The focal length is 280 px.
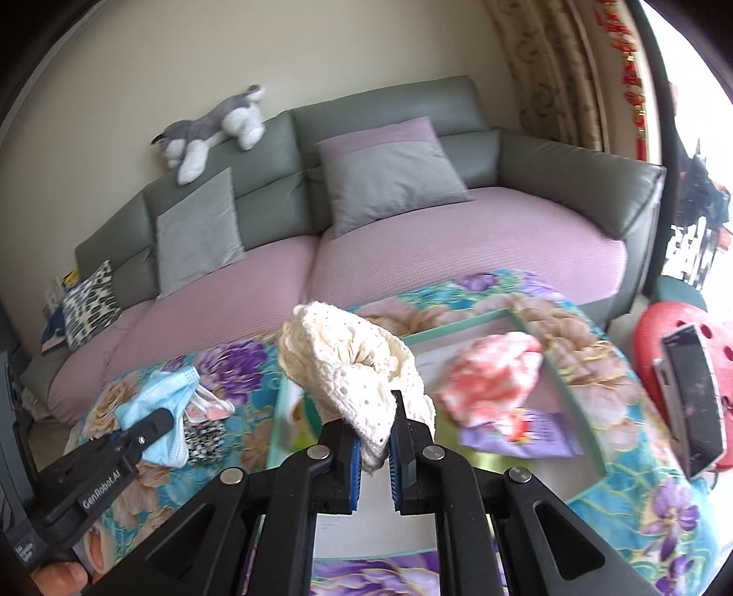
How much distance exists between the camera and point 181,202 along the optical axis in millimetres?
858

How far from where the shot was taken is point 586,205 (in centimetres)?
54.2

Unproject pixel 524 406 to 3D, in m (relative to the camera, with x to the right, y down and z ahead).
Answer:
(0.151, 0.082, 0.241)

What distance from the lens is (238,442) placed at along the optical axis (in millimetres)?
307

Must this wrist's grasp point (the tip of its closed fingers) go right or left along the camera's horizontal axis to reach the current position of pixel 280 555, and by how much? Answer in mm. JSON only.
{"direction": "left", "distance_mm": 20}

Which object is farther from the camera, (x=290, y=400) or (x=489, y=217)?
(x=489, y=217)

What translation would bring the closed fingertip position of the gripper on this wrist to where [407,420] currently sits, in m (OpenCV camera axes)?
(0.012, -0.001, -0.031)

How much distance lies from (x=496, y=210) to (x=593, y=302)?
0.346 meters

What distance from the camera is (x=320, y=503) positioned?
66mm

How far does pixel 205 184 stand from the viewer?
2.801ft

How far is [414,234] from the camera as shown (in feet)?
2.067

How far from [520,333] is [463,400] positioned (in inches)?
3.83

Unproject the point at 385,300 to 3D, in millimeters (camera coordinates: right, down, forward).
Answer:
(22, -39, 466)

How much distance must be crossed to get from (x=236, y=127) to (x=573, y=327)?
1.215 metres

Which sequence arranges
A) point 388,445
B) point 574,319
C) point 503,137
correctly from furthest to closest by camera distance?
1. point 503,137
2. point 574,319
3. point 388,445

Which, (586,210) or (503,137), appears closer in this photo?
(586,210)

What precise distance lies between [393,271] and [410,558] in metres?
0.468

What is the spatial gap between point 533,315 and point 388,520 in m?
0.301

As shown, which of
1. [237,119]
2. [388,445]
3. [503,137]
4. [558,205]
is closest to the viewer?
[388,445]

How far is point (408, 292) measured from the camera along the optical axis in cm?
47.8

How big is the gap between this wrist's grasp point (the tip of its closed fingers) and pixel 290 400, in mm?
233

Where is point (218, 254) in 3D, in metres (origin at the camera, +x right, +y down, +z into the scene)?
(-0.514, -0.231, 0.823)

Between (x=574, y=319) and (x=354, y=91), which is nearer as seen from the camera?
(x=574, y=319)

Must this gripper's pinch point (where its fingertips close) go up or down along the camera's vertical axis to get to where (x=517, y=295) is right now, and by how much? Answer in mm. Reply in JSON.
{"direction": "up", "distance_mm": 78}

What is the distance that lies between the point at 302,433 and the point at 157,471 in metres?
0.262

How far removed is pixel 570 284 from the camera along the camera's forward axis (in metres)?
0.500

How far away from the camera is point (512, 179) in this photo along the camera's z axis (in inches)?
32.42
